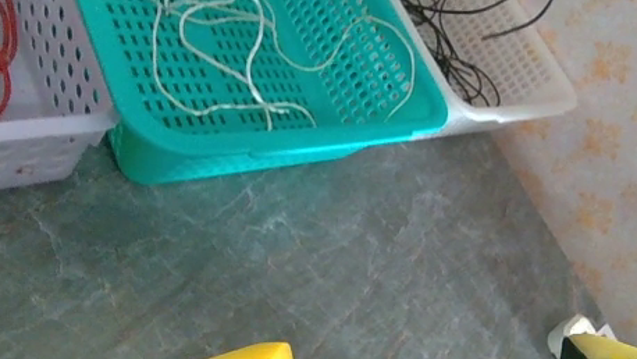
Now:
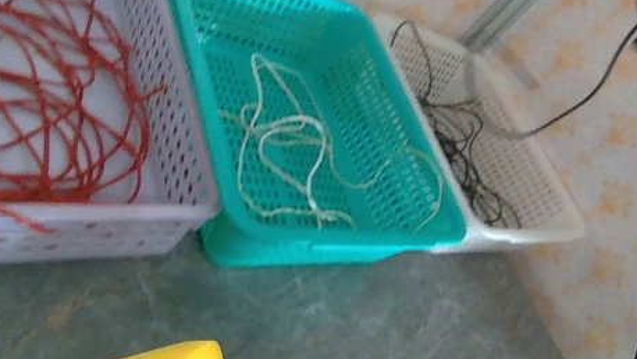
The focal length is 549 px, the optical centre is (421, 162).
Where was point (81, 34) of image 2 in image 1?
out of view
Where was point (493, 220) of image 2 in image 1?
[472, 97]
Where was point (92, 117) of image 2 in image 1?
out of view
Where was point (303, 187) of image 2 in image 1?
[243, 75]
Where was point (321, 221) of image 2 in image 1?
[271, 116]
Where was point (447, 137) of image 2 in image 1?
[412, 2]
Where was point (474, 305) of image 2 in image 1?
[459, 194]
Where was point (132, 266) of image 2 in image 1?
[20, 200]
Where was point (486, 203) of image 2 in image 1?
[462, 78]
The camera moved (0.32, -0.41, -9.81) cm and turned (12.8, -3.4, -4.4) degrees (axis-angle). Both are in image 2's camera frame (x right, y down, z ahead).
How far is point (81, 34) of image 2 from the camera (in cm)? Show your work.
Same point in image 1: out of view, so can't triangulate
Estimated depth ~ 50.8 cm
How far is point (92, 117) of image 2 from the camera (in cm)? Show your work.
Same point in image 1: out of view, so can't triangulate
Estimated depth ~ 45.1 cm
